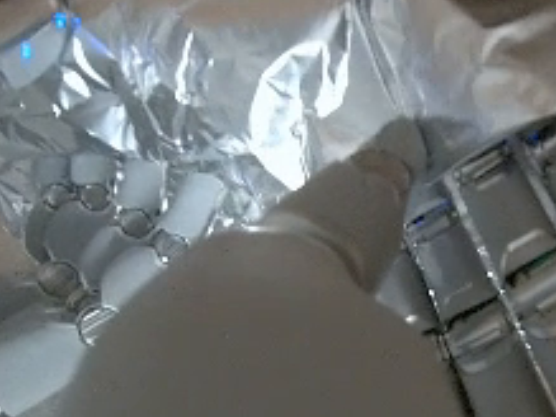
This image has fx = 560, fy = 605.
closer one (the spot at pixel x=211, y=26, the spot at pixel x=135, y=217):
spot at pixel x=211, y=26
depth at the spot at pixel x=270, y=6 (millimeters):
147
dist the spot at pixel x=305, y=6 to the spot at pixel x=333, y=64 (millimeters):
13
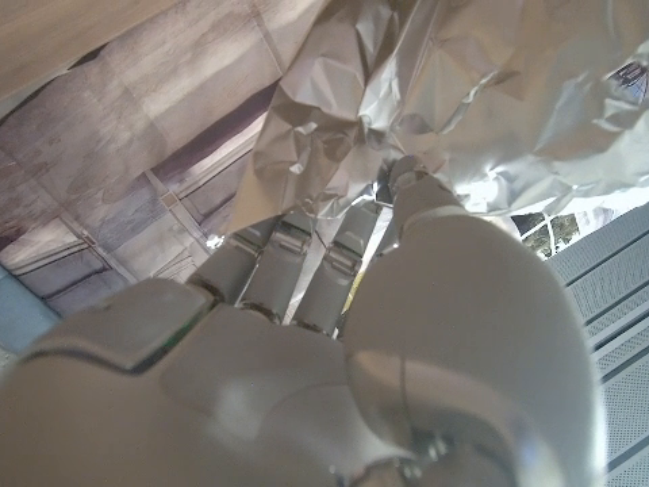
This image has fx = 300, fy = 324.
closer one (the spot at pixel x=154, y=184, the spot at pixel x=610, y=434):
spot at pixel x=154, y=184
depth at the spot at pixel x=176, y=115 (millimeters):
531
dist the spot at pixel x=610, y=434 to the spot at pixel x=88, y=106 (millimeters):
1756
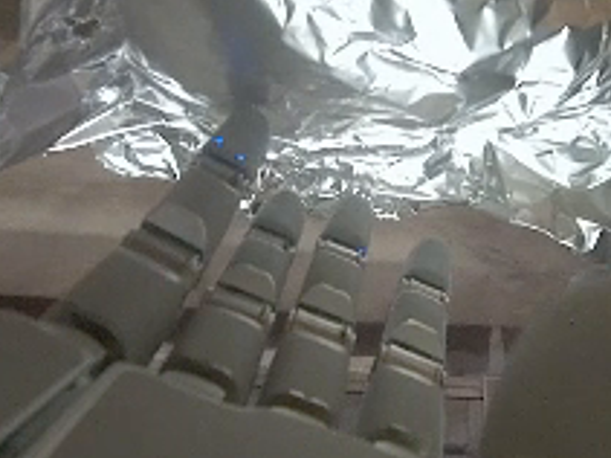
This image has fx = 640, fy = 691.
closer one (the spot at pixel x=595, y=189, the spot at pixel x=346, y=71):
spot at pixel x=346, y=71
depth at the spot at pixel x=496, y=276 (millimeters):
680
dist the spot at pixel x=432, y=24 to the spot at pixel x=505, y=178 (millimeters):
60
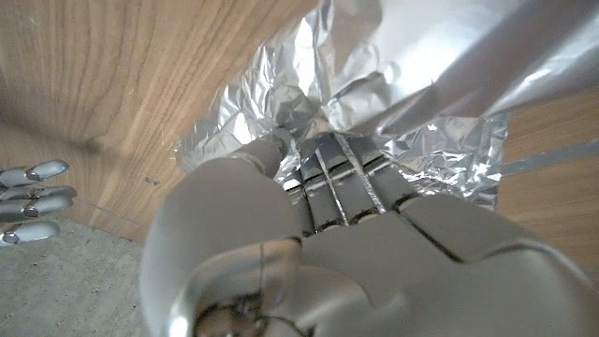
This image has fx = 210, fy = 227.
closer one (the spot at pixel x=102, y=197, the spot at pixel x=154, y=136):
spot at pixel x=154, y=136
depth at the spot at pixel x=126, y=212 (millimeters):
453
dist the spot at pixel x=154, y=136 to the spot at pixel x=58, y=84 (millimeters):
87
